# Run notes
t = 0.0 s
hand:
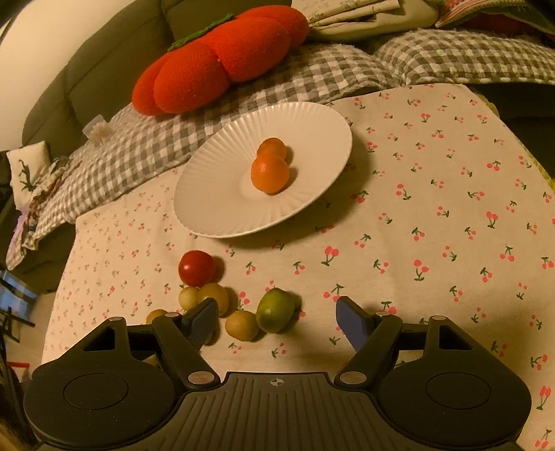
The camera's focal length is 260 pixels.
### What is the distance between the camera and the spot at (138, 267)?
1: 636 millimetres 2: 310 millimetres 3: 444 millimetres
2

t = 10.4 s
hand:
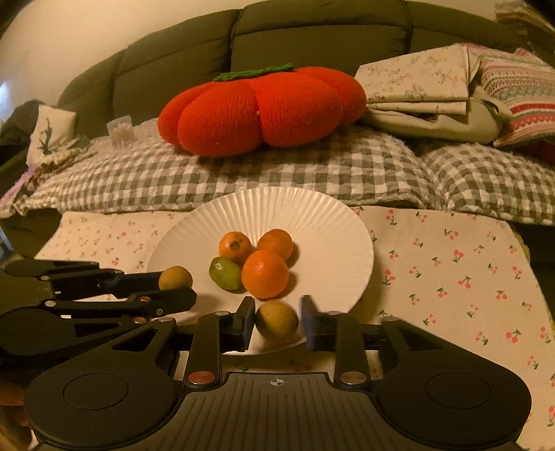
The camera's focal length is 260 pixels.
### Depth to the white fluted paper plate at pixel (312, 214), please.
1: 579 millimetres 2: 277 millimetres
2

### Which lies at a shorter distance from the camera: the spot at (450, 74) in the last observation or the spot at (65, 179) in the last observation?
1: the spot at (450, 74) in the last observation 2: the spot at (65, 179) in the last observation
1

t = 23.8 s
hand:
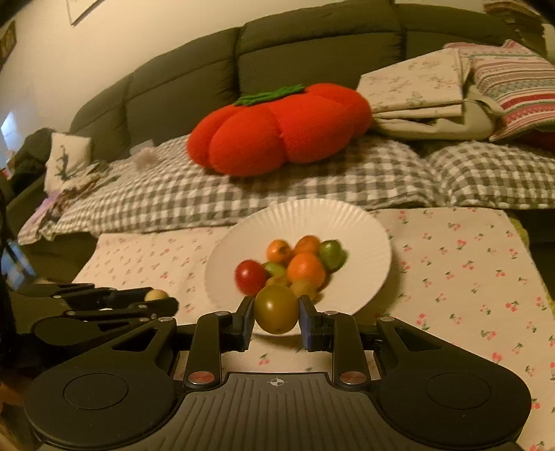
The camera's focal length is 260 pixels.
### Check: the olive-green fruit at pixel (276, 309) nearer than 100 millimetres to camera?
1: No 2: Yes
1

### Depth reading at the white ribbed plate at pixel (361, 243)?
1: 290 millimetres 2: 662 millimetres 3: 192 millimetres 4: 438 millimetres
1

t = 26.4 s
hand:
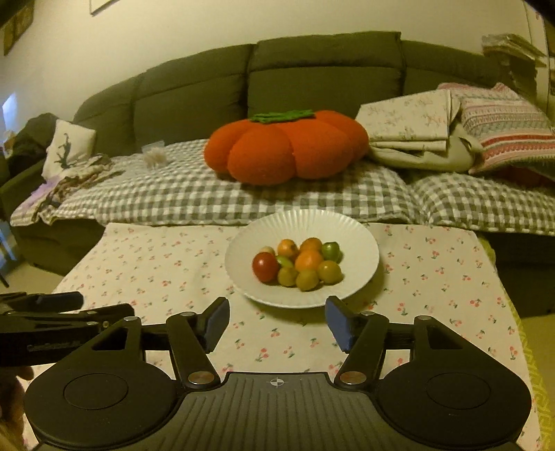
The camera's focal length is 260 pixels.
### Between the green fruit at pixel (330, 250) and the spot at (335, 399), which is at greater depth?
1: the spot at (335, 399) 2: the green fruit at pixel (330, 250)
2

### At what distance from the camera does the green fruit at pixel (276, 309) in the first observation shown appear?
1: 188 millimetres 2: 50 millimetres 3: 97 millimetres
1

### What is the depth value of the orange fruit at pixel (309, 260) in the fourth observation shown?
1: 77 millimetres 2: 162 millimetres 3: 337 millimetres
3

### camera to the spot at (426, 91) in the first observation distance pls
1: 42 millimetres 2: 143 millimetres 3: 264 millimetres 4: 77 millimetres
3

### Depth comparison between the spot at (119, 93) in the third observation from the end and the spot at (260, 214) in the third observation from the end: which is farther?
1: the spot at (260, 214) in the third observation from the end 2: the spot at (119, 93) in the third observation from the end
2

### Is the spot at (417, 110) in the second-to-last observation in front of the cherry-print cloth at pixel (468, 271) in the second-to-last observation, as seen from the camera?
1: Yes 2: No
2

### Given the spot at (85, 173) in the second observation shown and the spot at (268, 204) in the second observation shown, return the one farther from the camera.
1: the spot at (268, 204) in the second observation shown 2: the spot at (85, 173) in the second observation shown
2

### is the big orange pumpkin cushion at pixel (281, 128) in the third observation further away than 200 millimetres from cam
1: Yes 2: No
1

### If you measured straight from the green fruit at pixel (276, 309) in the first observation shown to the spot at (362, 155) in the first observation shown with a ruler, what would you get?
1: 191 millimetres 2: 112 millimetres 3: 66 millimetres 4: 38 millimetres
1

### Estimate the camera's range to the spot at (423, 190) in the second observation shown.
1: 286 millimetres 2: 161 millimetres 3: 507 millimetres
1

